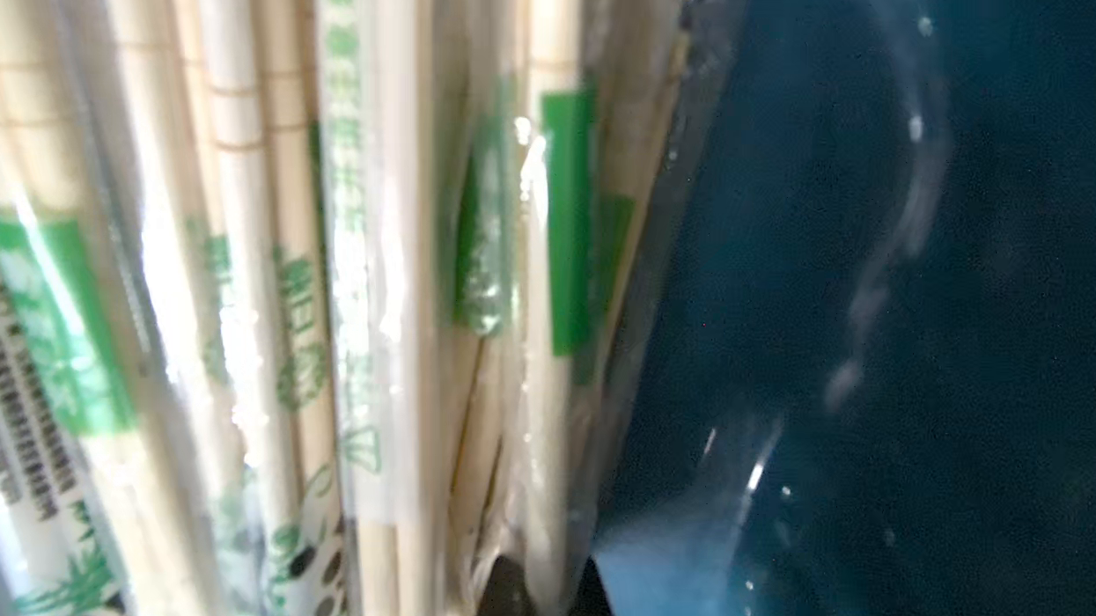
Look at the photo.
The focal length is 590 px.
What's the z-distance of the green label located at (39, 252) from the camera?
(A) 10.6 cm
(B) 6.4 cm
B

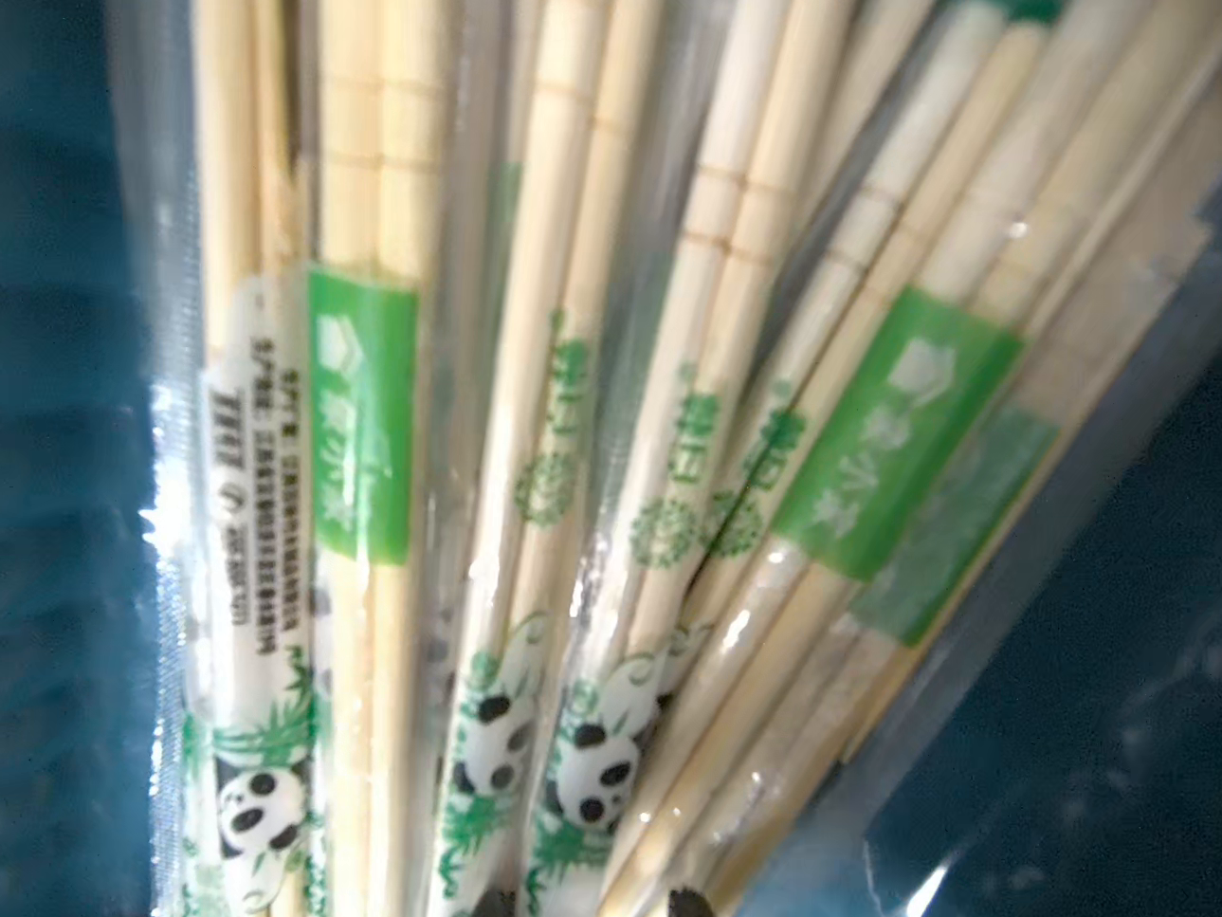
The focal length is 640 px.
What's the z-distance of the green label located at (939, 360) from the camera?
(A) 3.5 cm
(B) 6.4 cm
B

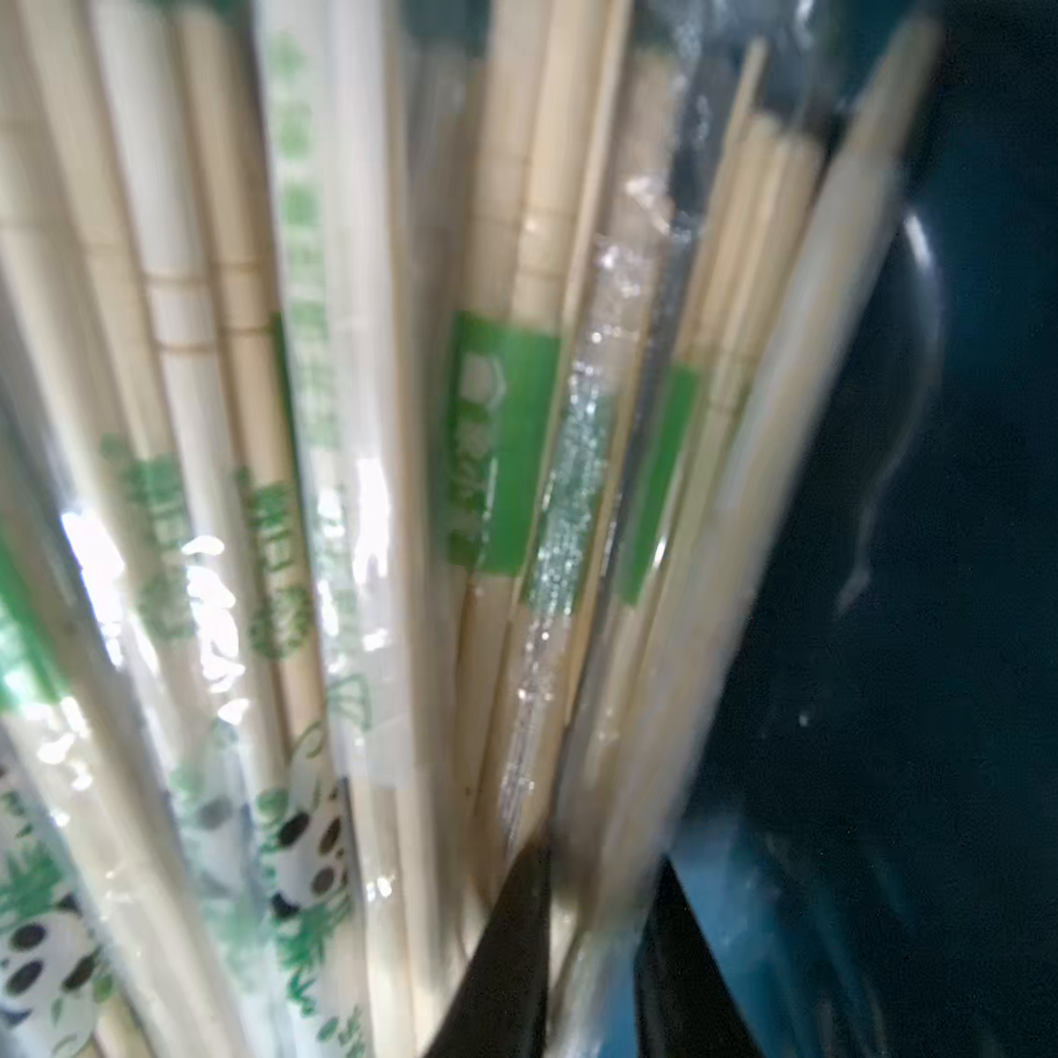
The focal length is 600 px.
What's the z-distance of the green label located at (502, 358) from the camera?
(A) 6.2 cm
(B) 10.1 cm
A

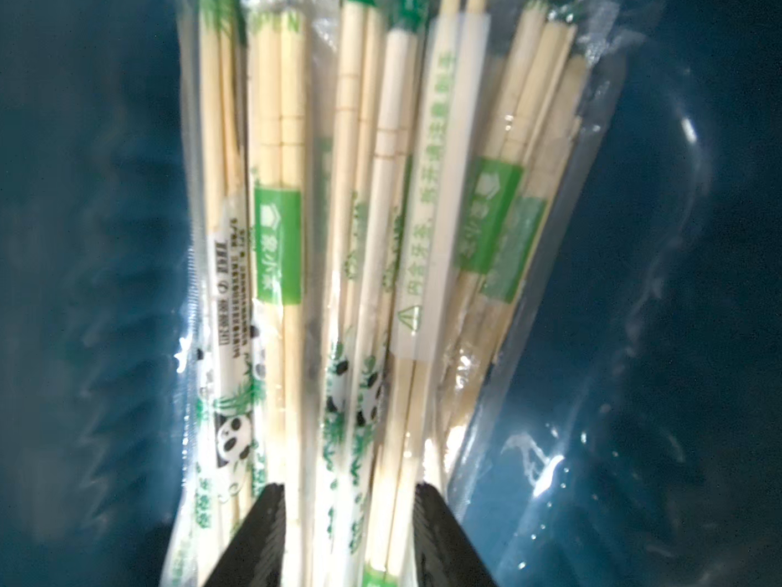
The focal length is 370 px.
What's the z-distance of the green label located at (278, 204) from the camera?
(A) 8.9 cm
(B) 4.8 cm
A

